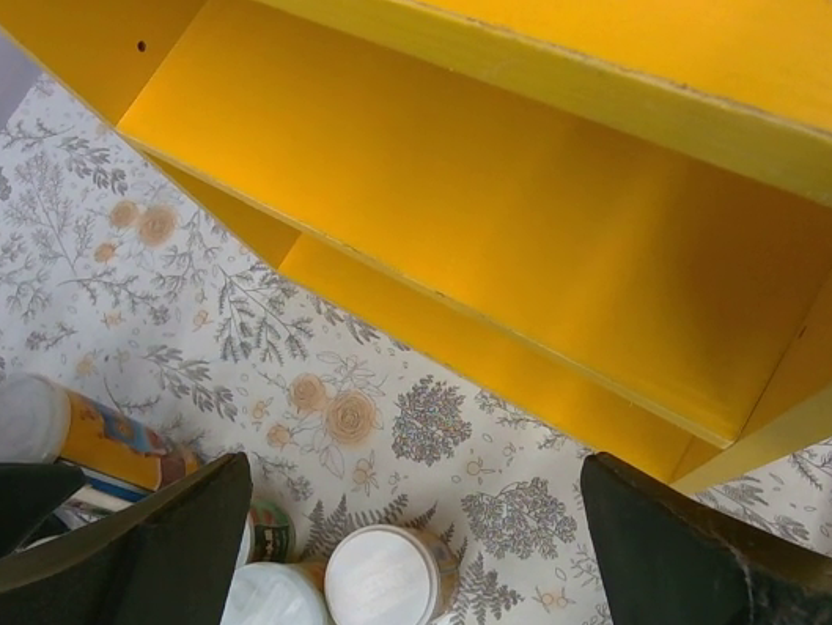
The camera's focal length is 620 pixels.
After turning this image 90 degrees to the left, is the translucent lid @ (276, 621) in the bottom or top half?
A. top
B. bottom
-> B
If arms enter from the left and right edges of the photo and the nearer arm always does the grasp, should the right arm take the translucent lid?
A. yes
B. no
-> B
